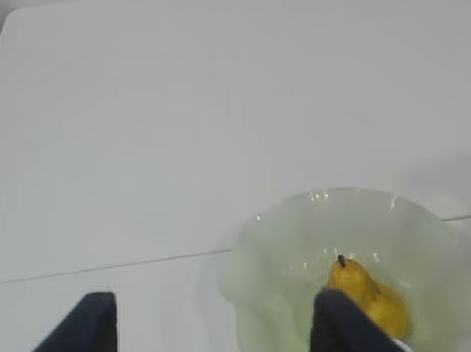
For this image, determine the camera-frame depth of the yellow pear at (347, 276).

49.5 centimeters

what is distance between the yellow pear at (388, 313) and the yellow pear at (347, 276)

4.6 centimeters

